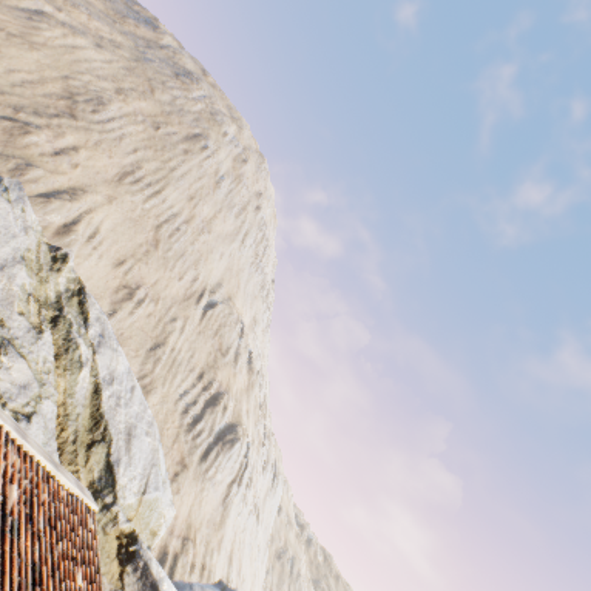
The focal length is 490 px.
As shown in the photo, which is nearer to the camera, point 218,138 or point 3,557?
point 3,557

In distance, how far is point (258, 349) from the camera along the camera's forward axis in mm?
74614

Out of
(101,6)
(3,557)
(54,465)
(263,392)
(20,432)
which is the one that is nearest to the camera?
(3,557)

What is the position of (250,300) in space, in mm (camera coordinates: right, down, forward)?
(-7048, 815, 72547)

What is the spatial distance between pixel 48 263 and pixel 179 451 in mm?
25240

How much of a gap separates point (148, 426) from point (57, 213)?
2199 cm

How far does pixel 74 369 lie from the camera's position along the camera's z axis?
15.2 m

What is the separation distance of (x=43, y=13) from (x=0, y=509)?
2021 inches

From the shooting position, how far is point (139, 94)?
53758mm

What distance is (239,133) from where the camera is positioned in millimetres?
79815

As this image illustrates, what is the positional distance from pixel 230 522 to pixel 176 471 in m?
8.45

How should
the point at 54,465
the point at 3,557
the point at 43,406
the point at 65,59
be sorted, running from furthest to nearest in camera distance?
the point at 65,59, the point at 43,406, the point at 54,465, the point at 3,557

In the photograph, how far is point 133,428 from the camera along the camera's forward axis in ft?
55.3

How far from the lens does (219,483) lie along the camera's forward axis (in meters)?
41.0

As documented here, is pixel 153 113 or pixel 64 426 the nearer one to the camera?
pixel 64 426

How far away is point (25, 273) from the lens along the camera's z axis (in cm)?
1457

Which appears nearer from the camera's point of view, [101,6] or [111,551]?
[111,551]

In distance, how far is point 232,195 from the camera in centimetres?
6820

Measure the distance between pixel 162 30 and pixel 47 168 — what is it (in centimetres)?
4802

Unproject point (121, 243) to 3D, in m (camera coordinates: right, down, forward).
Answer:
(-15.00, -4.36, 41.69)

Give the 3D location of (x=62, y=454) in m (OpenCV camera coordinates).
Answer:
(-6.93, 4.68, 14.23)

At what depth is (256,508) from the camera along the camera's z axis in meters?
52.1

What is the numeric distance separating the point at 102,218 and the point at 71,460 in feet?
95.8
